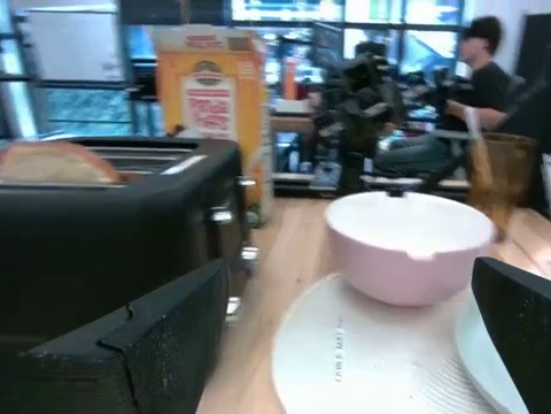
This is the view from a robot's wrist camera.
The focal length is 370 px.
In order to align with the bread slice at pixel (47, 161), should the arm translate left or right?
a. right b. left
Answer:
b
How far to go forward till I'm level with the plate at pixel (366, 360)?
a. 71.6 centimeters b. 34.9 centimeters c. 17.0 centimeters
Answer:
c
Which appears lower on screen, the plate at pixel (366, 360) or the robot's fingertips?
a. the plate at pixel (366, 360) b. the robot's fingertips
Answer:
a
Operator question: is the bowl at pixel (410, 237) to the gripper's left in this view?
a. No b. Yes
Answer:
a
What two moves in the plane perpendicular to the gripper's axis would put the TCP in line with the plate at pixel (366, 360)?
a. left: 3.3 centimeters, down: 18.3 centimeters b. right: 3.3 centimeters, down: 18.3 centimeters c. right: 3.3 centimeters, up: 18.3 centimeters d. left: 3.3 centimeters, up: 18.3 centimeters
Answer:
b
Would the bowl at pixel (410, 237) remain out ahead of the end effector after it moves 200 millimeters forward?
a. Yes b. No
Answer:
a
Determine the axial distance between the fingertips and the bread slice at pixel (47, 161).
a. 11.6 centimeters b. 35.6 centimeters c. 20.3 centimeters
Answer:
c
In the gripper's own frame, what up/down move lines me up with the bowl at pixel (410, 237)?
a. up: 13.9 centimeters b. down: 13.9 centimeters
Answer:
b
